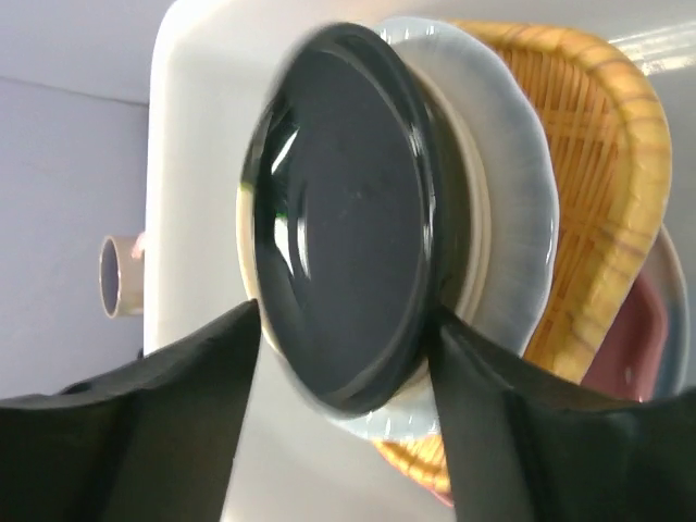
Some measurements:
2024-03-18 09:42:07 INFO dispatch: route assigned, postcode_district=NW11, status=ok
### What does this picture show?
A gripper with two dark fingers reaches toward a dark plate in a white bin that also holds other dishes and a woven basket.

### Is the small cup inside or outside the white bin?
Outside

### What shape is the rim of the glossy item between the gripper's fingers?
Its rim is round, looking like an oval from this angle.

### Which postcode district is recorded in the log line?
The recorded postcode district is NW11.

### distance the stacked plates at 511,174 and the dark plate at 348,208
Answer in metres.
0.058 m

